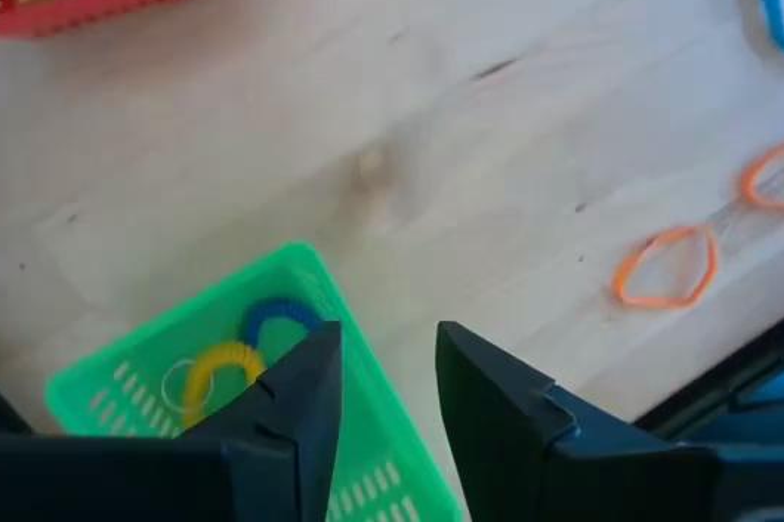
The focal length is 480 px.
Looking at the picture, would you say the green tray seen at <104, 394> is left or right of the yellow coil seen at <231, 354>?

Left.

Does pushing the gripper 20 cm ahead make its fingertips undershoot the yellow coil seen at <231, 354>?

No.

